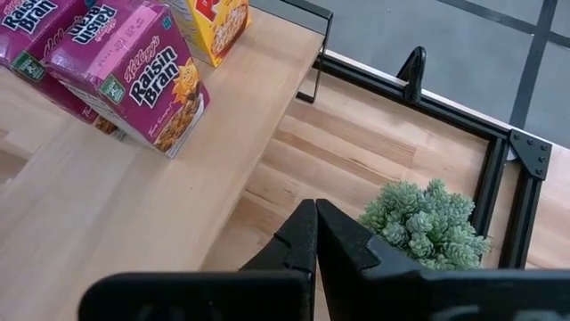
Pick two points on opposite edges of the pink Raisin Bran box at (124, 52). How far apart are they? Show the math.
Actual span: about 12.3 cm
Edges: (83, 20), (201, 113)
Span in pixels = sqrt((201 - 83)^2 + (113 - 20)^2) = 150 px
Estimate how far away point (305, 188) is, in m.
0.42
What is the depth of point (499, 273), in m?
0.04
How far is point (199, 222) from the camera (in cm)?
26.1
